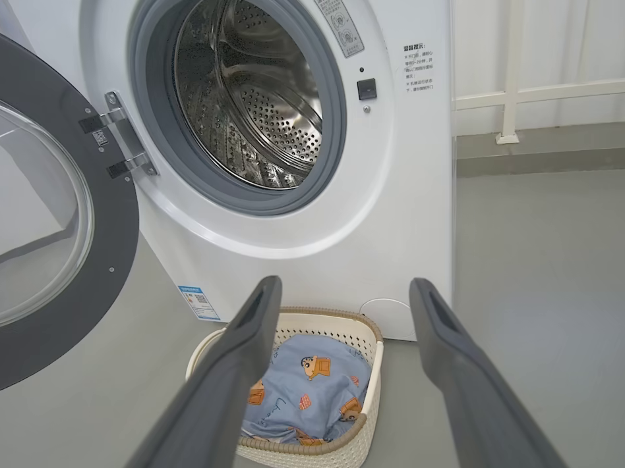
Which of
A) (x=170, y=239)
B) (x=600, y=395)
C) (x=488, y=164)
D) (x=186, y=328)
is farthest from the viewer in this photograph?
(x=488, y=164)

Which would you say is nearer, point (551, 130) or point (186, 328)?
point (186, 328)

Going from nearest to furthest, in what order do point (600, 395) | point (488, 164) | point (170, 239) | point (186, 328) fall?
point (600, 395) < point (170, 239) < point (186, 328) < point (488, 164)

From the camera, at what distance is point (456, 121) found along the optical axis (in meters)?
1.080

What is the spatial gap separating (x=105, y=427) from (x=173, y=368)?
0.472ft

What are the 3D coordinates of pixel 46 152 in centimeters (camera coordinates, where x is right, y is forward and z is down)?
(-33.5, 42.0, -10.3)

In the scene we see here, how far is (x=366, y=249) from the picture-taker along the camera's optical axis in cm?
47.5

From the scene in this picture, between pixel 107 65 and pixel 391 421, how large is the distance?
25.72 inches

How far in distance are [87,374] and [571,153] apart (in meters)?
1.390

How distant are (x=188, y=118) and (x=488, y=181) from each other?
0.893 metres

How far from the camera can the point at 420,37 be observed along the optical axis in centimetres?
30.1

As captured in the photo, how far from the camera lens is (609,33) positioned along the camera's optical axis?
804 millimetres

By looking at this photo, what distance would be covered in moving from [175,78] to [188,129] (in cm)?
7.6

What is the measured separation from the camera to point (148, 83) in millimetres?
454

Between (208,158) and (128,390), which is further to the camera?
(128,390)

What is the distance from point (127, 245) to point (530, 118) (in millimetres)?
1228

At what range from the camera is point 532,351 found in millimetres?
512

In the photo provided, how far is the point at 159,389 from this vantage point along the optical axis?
645 mm

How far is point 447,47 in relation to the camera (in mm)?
299

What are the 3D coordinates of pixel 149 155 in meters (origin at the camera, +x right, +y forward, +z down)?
(-0.256, 0.524, -0.123)

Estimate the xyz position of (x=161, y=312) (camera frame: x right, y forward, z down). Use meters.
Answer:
(-0.381, 0.844, 0.199)

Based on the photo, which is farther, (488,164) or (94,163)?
(488,164)

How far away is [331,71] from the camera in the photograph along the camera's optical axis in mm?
361
